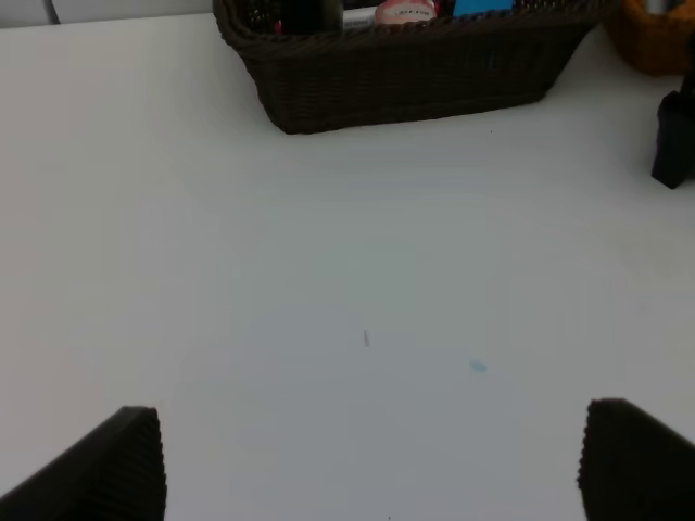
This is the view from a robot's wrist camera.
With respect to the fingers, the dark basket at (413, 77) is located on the right.
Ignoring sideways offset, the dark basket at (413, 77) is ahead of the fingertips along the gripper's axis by 39.9 cm.
